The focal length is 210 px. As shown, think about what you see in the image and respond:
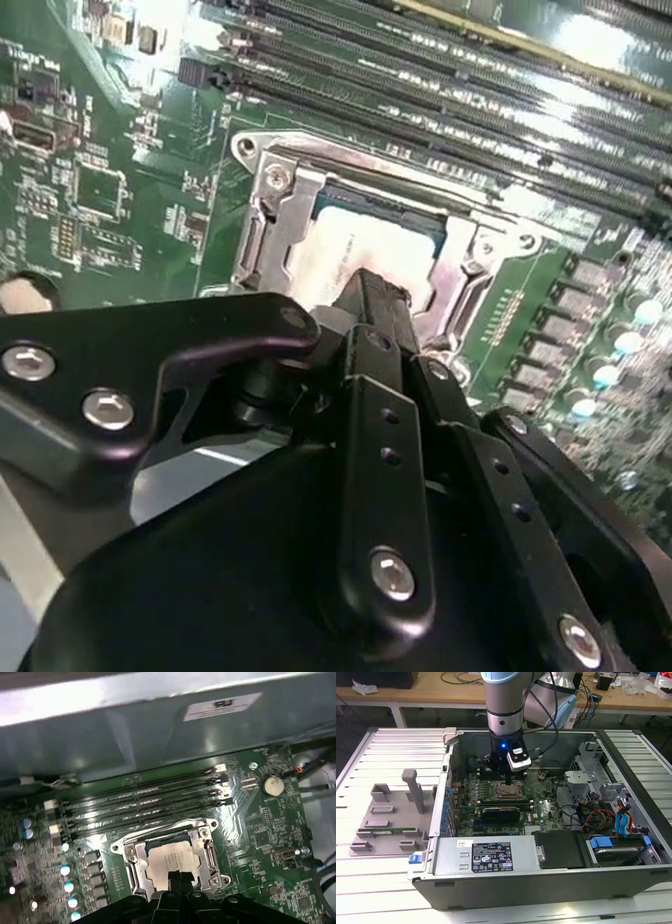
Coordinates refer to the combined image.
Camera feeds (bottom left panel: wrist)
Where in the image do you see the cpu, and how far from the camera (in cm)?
(170, 861), 18.8 cm

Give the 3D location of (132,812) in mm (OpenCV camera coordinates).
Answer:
(-33, 11, 192)

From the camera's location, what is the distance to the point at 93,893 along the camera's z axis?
7.19 inches

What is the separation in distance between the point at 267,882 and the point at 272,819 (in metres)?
0.064

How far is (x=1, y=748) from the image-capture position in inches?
3.55

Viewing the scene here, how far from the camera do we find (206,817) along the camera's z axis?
0.655 feet

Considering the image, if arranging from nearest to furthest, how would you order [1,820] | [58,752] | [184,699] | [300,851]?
[184,699] < [58,752] < [1,820] < [300,851]

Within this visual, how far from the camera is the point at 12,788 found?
15.0 cm

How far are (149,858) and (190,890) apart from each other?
7.0 centimetres

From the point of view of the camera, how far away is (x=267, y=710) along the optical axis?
0.107 m

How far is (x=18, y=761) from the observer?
111 millimetres

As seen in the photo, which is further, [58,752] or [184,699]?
[58,752]

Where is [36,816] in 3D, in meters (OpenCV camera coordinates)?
(-0.118, 0.014, 0.185)

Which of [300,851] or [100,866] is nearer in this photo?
[100,866]

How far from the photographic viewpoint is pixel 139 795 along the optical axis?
0.193 metres

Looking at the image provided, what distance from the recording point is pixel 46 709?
0.043 meters

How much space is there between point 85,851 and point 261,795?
0.178 meters

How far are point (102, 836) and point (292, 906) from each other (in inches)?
7.96
